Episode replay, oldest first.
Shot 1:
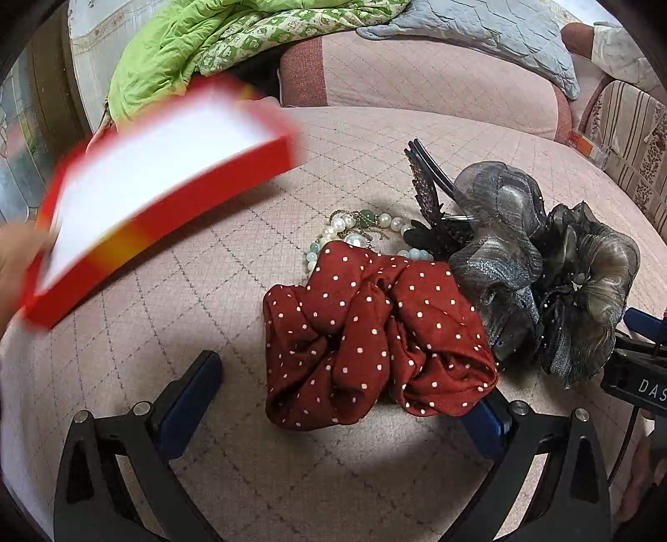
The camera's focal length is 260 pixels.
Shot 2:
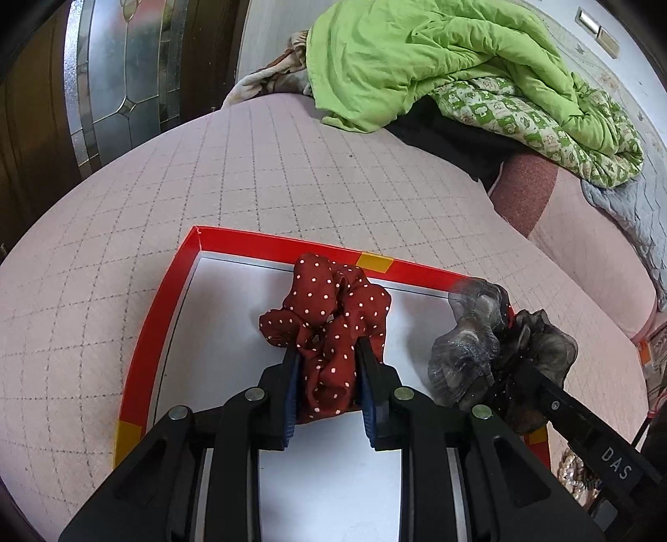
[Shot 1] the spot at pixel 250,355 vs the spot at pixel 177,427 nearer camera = The spot at pixel 177,427
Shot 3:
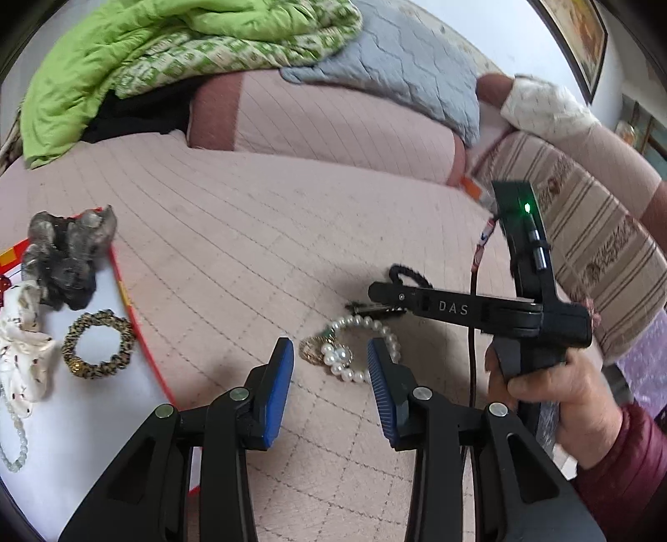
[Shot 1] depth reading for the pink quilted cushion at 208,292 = 5.5 inches
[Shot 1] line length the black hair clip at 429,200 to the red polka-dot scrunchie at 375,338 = 3.8 inches
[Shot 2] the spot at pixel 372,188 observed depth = 11.7 inches
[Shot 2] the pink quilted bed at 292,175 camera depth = 10.7 inches
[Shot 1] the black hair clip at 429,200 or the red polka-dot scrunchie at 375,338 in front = The red polka-dot scrunchie
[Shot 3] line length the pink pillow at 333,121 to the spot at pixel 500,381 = 22.0 inches
